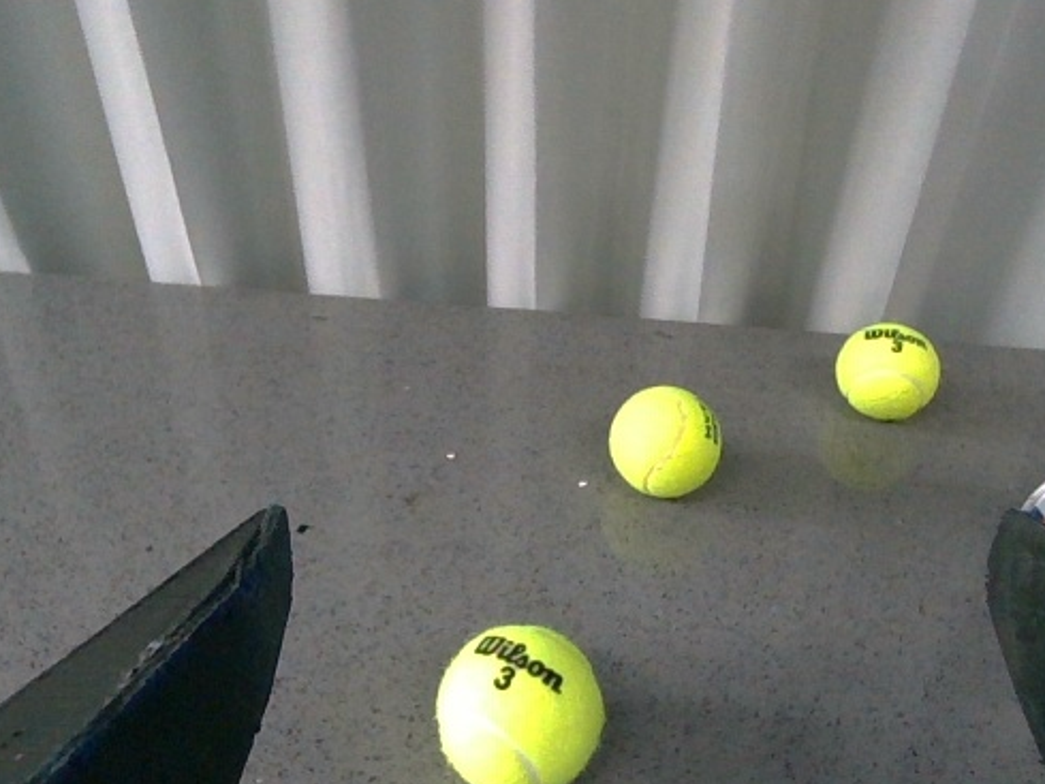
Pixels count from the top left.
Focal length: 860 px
Prompt: The yellow ball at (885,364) would fall on which page of a book spread, right or left, if the image is printed mirrored?
(A) right (B) left
Response: B

Prompt: Which way, right or left, should you tell someone standing behind the camera and facing the same way to turn so the yellow ball is straight ahead?
(A) right (B) left
Response: A

